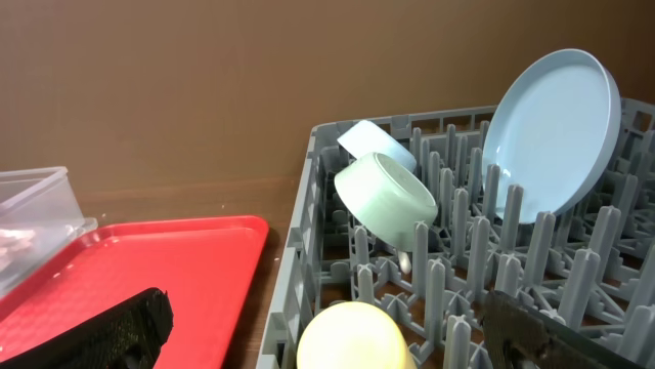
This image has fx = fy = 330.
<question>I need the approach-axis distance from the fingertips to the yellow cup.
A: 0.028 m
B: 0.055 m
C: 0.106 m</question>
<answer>B</answer>
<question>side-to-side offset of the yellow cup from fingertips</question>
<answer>right by 0.014 m</answer>
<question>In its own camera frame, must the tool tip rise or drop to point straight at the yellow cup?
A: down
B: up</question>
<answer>A</answer>
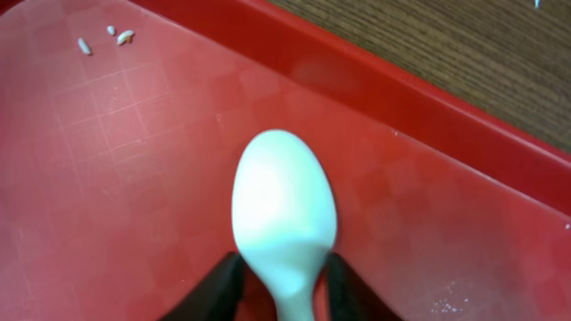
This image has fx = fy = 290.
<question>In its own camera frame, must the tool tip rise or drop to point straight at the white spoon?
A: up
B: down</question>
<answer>A</answer>
